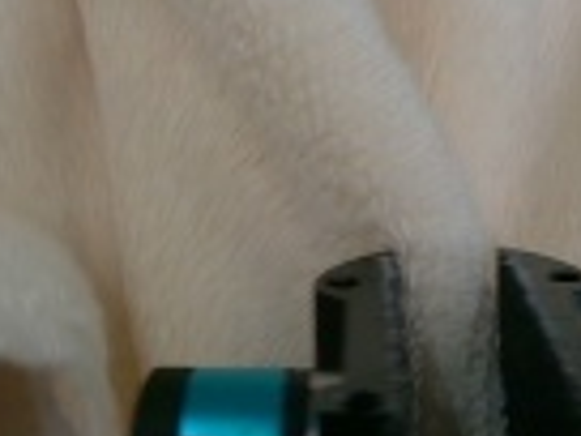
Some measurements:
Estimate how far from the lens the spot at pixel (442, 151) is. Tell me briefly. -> Estimated at 12.2 centimeters.
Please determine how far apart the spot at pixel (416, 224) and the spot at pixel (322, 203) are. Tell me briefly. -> ~1.3 centimeters
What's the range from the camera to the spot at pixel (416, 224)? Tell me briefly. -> 11.5 centimeters, roughly.
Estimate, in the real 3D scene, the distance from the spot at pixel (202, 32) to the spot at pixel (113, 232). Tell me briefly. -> About 3.0 centimeters apart.
